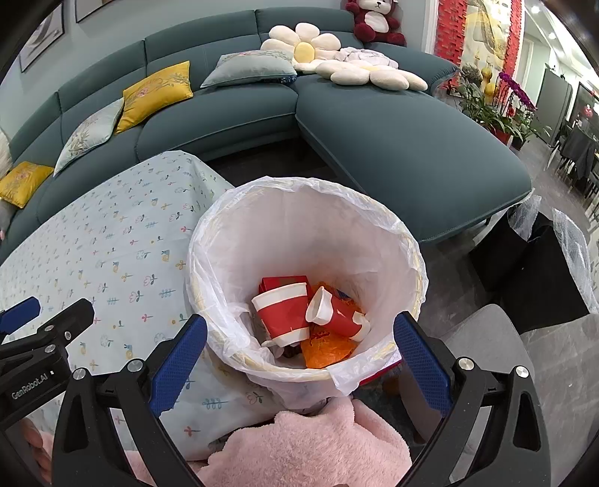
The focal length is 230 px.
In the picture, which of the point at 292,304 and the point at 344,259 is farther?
the point at 344,259

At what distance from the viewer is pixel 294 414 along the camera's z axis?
15.4 cm

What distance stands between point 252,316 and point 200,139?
0.75m

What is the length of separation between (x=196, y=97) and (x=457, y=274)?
4.267 ft

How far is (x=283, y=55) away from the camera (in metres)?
0.83

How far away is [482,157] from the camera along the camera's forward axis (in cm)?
49.6

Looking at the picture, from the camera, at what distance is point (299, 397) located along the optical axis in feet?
0.69

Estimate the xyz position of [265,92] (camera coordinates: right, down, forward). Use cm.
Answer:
(-14.6, -65.8, 78.8)

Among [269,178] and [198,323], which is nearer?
[198,323]

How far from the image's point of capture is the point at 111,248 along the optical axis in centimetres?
28.3

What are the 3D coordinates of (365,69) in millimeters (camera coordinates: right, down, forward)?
(275, -778, 735)

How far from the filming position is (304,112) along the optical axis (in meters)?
0.76

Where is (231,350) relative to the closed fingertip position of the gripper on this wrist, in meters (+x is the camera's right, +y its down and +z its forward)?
(-0.058, 0.044, 0.044)

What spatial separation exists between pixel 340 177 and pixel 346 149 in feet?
0.29

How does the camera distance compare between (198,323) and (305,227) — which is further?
(305,227)

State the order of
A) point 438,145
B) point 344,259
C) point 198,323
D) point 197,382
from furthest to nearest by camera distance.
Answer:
point 438,145
point 344,259
point 197,382
point 198,323

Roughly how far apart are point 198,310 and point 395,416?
560mm

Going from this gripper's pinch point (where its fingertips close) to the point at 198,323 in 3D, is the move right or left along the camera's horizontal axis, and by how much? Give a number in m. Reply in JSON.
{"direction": "left", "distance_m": 0.051}

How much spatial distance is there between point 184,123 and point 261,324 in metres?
0.82

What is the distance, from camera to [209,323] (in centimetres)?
18.8

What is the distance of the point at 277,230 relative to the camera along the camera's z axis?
1.136 ft

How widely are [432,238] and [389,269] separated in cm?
24.1

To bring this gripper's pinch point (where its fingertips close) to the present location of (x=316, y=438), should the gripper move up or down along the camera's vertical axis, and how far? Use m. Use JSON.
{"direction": "down", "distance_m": 0.079}

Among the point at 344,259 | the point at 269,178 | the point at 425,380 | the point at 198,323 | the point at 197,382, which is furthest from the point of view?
the point at 344,259

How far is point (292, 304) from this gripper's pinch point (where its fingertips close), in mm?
218

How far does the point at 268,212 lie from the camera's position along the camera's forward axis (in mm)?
317

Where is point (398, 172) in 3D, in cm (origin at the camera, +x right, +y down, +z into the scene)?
(21.6, -17.6, 46.1)
